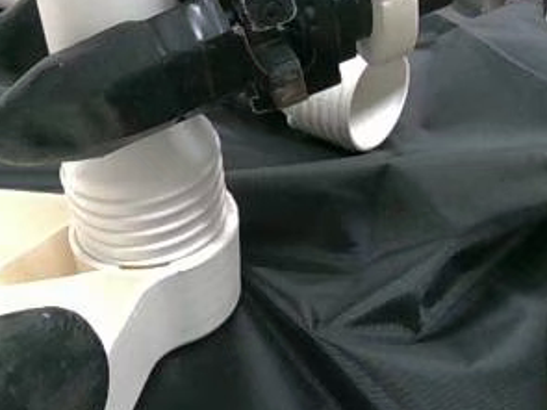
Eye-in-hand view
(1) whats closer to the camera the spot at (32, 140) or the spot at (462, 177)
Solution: The spot at (32, 140)
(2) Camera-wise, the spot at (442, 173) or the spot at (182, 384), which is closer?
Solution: The spot at (182, 384)
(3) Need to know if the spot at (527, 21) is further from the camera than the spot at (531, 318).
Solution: Yes
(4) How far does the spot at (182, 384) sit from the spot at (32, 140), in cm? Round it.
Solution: 8 cm
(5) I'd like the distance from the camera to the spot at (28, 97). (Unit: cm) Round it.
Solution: 18 cm
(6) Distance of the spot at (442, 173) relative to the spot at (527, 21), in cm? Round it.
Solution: 15 cm
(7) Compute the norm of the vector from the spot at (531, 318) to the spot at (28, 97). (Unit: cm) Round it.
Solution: 16 cm
